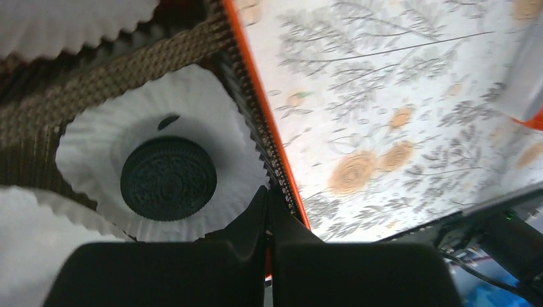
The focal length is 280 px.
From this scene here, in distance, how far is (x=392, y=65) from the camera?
0.166 meters

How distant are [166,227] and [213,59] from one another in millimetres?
102

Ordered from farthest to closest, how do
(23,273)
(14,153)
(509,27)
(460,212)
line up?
(460,212) > (509,27) > (23,273) > (14,153)

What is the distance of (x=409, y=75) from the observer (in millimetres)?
176

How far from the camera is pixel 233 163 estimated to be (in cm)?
15.6

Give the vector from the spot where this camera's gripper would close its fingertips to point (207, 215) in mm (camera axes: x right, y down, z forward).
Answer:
(-38, 17, 18)

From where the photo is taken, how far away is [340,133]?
18.3 cm

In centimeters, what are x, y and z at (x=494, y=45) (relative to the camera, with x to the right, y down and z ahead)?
(15.5, -7.8, 19.1)

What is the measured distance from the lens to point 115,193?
143 millimetres

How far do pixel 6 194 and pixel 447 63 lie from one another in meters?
0.257

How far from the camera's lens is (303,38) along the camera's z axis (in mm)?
135

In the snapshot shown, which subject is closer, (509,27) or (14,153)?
(14,153)

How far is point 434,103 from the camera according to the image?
0.664 feet

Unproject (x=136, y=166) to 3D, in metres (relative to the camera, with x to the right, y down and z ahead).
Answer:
(-0.065, 0.005, 0.130)

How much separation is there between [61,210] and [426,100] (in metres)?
0.234

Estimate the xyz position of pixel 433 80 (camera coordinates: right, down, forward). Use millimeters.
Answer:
(110, -52, 188)

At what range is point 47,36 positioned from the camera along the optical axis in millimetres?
99

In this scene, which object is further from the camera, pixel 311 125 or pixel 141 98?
pixel 311 125

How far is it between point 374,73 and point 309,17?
58 mm

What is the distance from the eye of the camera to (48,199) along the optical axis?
0.131 meters

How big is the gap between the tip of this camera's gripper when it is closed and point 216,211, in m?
0.040

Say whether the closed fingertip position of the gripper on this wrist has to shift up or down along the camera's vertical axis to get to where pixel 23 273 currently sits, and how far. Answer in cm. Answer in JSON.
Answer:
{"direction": "down", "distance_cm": 4.5}

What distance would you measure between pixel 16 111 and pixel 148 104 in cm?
4.8

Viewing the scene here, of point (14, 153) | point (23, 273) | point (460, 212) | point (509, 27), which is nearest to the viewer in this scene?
point (14, 153)

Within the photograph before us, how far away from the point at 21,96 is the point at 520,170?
1.509ft

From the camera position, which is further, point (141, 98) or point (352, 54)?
point (352, 54)

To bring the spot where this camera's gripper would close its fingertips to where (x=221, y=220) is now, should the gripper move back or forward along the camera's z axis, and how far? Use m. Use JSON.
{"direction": "forward", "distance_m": 0.022}
